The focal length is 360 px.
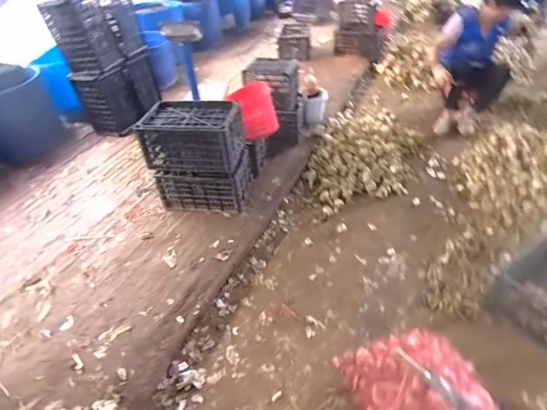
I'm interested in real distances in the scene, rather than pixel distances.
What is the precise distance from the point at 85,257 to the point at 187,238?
17.46 inches

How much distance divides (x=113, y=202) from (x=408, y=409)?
1616mm

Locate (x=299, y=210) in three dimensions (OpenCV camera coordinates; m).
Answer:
(0.145, 0.029, 1.988)

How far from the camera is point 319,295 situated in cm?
155.9

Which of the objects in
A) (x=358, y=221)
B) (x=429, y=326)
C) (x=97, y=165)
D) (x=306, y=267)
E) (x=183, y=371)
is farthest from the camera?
(x=97, y=165)

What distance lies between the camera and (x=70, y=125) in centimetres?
242.2

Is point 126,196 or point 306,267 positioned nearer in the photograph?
point 306,267

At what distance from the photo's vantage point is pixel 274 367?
1335 millimetres

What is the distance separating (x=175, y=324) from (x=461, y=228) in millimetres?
1461

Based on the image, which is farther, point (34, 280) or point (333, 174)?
point (333, 174)

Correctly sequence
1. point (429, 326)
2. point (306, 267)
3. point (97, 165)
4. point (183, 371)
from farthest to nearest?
1. point (97, 165)
2. point (306, 267)
3. point (429, 326)
4. point (183, 371)

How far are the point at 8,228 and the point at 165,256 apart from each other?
0.782 meters

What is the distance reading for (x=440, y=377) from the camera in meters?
1.020

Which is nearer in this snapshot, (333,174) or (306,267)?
(306,267)

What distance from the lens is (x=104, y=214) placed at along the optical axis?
1821 millimetres

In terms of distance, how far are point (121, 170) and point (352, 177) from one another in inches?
53.29

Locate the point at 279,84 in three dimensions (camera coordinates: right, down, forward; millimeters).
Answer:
(39, -739, 2178)

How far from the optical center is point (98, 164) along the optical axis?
6.928 ft

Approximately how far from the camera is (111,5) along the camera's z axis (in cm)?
240.5

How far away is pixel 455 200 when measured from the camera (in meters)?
1.971

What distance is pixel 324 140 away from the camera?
228.0 centimetres

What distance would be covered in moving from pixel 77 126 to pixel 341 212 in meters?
1.829

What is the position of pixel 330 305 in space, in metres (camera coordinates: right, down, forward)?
(0.243, 0.429, 1.526)
